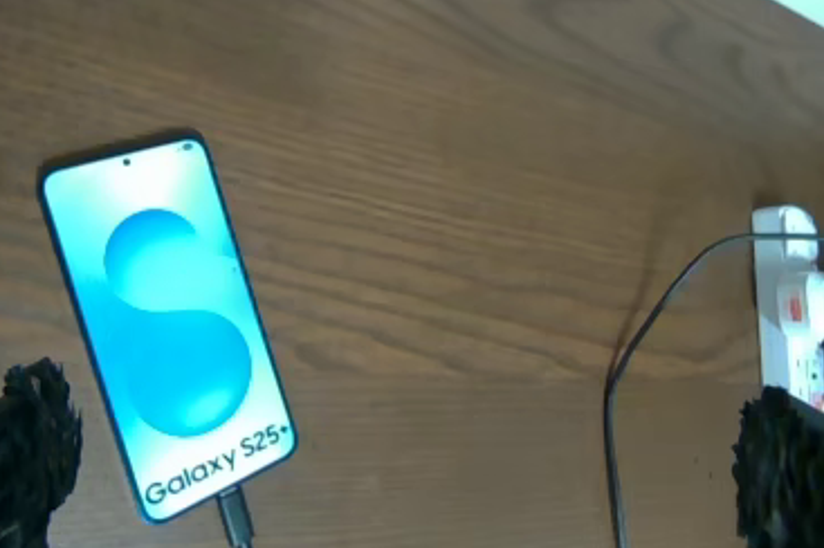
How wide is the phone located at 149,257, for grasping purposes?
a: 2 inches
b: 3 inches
b: 3 inches
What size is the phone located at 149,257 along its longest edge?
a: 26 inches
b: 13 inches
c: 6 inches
c: 6 inches
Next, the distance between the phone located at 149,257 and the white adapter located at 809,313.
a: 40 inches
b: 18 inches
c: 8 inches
b: 18 inches
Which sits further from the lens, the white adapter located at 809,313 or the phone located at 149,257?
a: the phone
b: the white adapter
b: the white adapter
